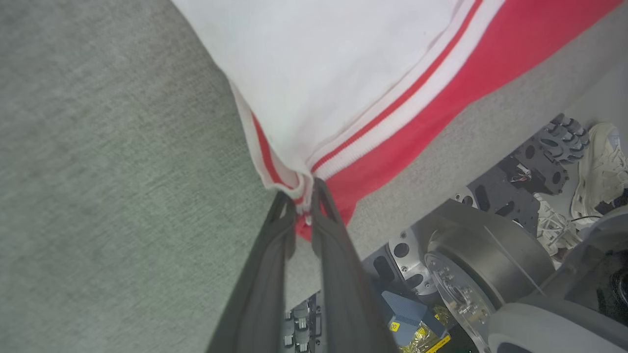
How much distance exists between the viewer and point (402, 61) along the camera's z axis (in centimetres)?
9.9

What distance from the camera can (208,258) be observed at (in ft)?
0.343

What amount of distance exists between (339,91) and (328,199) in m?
0.043

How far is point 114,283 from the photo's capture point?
0.096 meters

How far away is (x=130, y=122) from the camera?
0.083 m

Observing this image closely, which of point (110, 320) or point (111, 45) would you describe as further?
point (110, 320)

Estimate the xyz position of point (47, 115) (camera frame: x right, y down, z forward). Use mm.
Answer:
(-89, -18, 75)

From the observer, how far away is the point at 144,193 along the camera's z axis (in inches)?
3.54

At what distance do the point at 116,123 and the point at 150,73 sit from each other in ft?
0.070

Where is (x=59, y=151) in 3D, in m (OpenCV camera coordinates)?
(-0.088, -0.006, 0.079)

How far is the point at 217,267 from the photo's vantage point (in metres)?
0.107

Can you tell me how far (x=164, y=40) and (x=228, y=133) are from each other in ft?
0.121

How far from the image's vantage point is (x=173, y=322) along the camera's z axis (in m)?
0.109

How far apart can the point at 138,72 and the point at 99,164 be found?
0.036m

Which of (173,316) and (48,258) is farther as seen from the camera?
(173,316)

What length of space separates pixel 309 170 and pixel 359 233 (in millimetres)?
53

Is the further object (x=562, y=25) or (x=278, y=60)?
(x=562, y=25)

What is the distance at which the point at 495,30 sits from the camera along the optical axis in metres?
0.107

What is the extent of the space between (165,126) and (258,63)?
41mm

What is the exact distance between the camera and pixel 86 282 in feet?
0.304

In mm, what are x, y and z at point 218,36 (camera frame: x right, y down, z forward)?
(-32, -45, 81)
